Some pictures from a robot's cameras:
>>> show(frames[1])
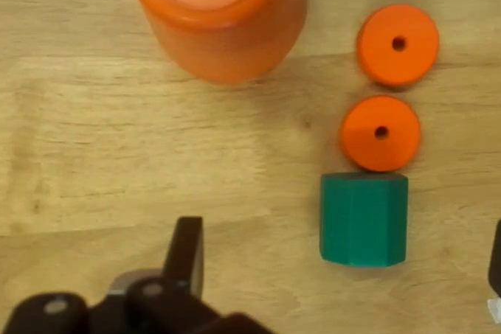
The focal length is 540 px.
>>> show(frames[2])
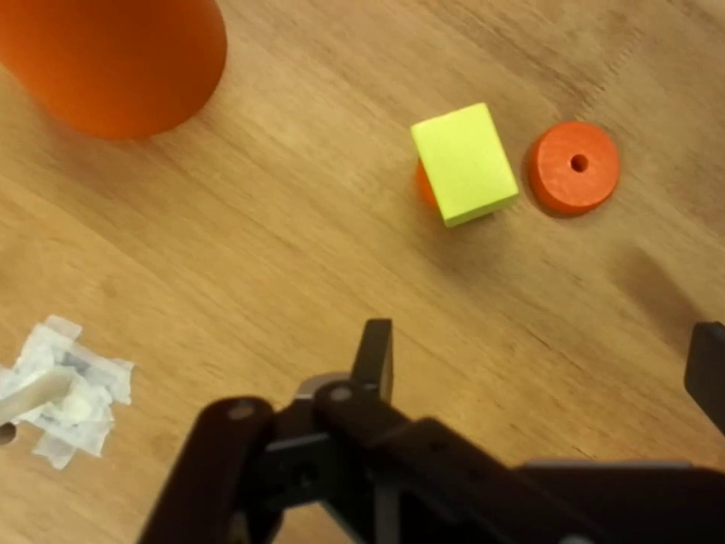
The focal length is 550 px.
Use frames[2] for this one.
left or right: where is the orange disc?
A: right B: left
A: right

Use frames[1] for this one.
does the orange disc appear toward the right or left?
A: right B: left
A: right

